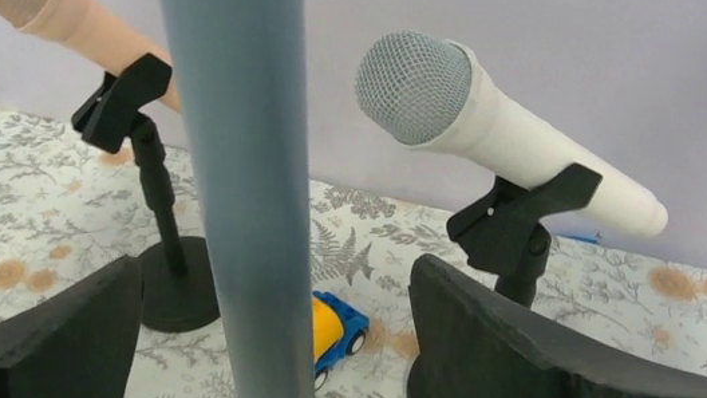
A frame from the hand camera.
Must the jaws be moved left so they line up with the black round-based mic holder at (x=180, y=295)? Yes.
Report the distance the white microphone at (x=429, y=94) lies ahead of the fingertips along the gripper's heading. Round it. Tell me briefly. 10 cm along the approach axis.
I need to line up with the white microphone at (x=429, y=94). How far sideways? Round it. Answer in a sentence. That's 6 cm right.
